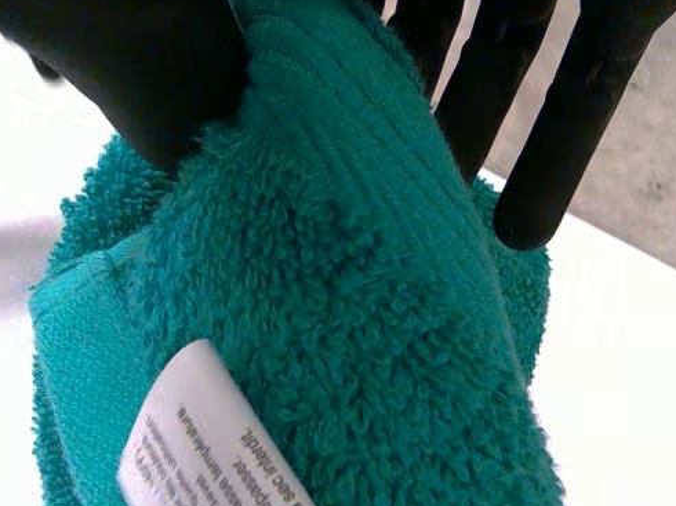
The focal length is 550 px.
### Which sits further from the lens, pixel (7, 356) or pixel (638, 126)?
Pixel (638, 126) is the farther one.

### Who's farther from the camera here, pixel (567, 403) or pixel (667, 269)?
Pixel (667, 269) is farther.

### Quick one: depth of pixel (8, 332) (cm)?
Looks like 40.6 cm.

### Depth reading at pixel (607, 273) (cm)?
Its depth is about 56.6 cm.

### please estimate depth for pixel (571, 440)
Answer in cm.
36.4 cm or so.

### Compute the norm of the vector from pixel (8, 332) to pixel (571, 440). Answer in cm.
Best guess: 40.6 cm.

